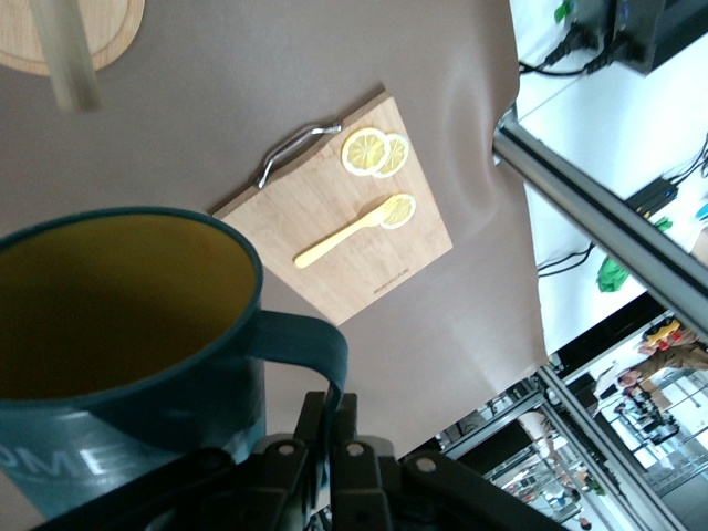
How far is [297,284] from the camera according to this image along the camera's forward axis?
61.3cm

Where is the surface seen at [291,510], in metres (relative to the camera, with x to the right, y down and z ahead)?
(-0.015, 0.053, 0.094)

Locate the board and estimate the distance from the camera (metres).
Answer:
(344,228), 0.570 metres

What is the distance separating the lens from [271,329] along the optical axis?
0.12 m

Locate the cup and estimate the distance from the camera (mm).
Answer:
(134, 365), 171 mm

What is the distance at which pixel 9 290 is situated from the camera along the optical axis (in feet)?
0.43

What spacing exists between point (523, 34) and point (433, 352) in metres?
0.72

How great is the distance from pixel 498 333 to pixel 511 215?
0.49 metres

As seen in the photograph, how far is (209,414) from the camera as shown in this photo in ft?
0.37

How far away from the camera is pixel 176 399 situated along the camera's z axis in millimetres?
101

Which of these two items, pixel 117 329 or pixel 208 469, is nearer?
pixel 208 469

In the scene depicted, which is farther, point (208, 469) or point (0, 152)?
point (0, 152)

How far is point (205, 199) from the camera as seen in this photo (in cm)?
46.6

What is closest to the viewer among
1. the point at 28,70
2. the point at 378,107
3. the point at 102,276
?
the point at 102,276

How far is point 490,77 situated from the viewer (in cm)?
51.1

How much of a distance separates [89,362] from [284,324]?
0.289ft

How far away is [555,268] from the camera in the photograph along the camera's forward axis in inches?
40.38

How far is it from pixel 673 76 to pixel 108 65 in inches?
32.50

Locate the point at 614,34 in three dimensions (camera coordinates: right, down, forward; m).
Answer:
(0.289, -0.265, 0.479)
